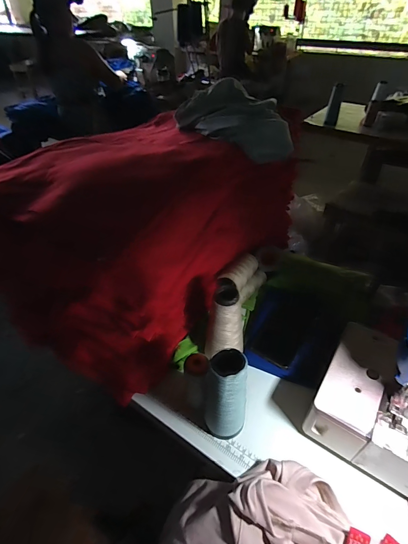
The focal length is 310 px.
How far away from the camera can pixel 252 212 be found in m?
0.68

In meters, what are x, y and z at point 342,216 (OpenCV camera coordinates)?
(0.671, -0.269, 1.488)

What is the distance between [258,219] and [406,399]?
45.3 cm

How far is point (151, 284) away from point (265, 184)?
0.40m

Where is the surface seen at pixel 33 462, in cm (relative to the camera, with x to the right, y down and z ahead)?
(-67.7, 75.6, 121.6)

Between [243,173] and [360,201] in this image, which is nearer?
[243,173]

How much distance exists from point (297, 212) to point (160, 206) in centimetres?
165.3

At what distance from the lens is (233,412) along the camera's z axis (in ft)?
1.47

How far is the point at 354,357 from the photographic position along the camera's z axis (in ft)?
1.58

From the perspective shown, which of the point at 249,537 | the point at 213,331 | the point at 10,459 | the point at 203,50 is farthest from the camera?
the point at 203,50

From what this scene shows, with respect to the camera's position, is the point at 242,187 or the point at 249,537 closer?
the point at 249,537

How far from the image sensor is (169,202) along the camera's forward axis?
47.9cm

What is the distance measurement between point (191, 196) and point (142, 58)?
2097 mm

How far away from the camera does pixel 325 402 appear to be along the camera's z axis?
43.0 cm

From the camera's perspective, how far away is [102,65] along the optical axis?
1.90 meters

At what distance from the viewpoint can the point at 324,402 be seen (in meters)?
0.43

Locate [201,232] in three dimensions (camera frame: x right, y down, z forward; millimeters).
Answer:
(-5, -70, 543)

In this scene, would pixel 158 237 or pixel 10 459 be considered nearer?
pixel 158 237

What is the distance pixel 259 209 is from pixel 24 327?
617 mm

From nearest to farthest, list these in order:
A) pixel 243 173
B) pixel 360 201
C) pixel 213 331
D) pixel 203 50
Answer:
pixel 213 331, pixel 243 173, pixel 360 201, pixel 203 50

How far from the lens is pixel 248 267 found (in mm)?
660

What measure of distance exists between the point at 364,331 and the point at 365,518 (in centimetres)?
25.9

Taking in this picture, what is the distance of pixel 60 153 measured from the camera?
0.66m
